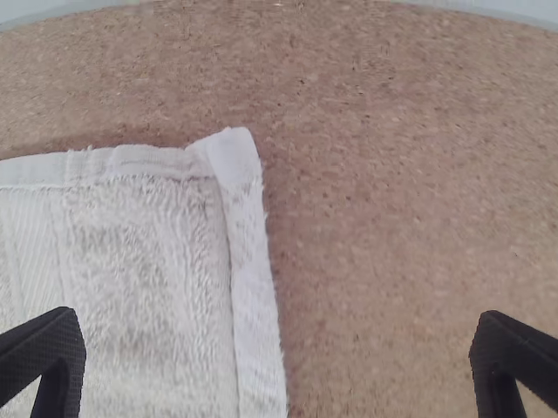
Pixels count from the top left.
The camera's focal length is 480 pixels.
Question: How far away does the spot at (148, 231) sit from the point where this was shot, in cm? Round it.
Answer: 13 centimeters

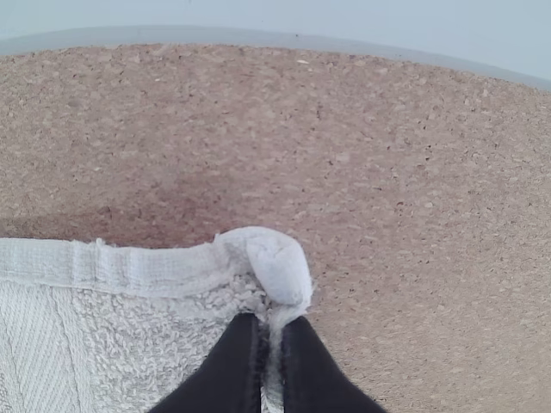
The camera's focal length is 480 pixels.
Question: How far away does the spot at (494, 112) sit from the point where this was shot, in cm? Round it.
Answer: 10 centimeters

